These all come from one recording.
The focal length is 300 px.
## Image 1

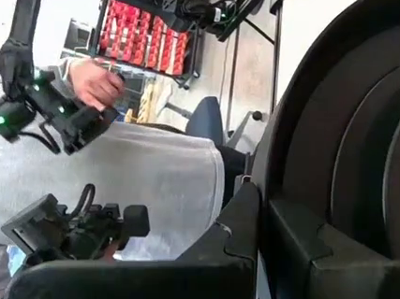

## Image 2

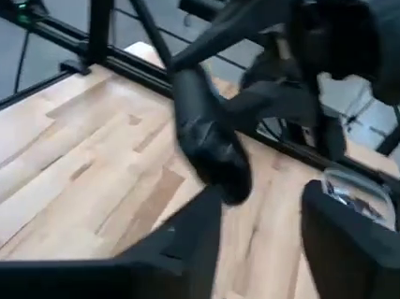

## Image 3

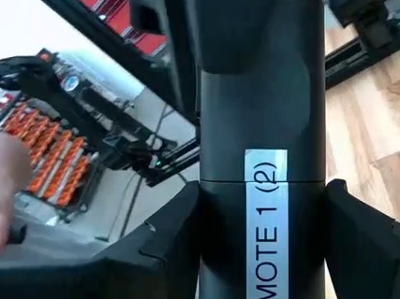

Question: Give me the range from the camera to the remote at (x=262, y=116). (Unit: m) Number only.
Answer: 0.09

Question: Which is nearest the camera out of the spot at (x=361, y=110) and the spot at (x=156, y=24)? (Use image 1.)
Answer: spot at (x=361, y=110)

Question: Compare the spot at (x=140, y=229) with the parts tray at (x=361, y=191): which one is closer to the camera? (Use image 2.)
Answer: spot at (x=140, y=229)

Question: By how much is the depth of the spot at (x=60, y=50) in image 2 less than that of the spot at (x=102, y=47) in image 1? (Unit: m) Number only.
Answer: 2.75

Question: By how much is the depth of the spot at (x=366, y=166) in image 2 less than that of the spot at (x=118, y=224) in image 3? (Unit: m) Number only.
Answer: 2.15

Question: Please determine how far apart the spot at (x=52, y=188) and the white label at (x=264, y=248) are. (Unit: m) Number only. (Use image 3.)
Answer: 3.96

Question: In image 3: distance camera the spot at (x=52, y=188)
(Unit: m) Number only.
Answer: 3.64

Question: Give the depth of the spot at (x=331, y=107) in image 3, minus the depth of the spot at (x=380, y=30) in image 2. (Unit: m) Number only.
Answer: 0.35

